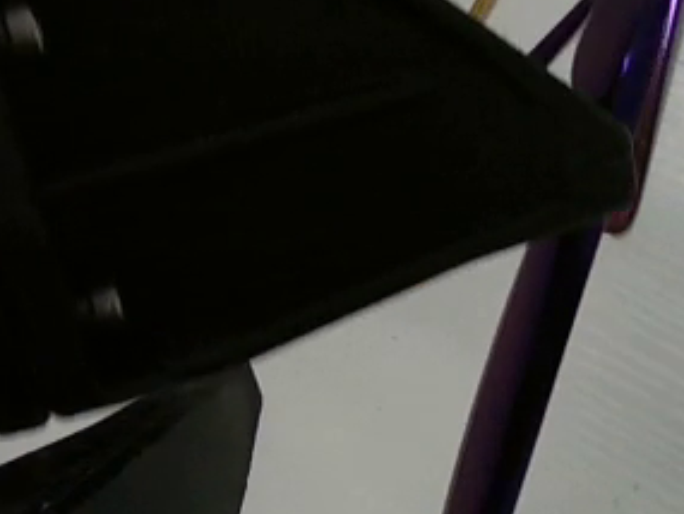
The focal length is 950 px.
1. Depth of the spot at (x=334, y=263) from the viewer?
11.2 centimeters
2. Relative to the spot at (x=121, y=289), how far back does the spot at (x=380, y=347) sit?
25.2 centimeters
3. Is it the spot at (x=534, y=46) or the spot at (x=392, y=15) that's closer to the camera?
the spot at (x=392, y=15)
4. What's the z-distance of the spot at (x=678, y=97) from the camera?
28.9 centimeters
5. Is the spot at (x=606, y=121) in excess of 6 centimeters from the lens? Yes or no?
yes
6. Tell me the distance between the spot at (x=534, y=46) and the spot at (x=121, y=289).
25.6 centimeters
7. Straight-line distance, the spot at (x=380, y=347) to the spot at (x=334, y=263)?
24.5 centimeters
